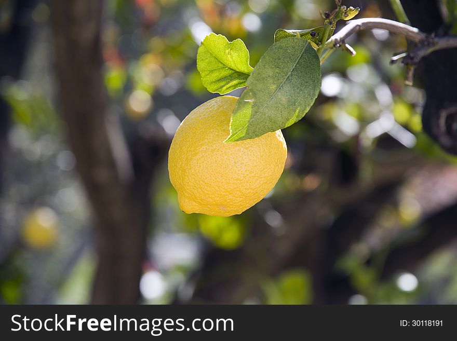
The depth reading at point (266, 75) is 374 millimetres.
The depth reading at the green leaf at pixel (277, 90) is 375 millimetres.
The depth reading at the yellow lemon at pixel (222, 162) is 424 millimetres.
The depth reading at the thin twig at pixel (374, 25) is 400 millimetres.
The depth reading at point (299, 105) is 379 millimetres.
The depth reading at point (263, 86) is 373 millimetres.
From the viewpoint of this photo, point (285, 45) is 380 millimetres away.
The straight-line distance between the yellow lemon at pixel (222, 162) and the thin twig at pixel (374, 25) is 114 millimetres.
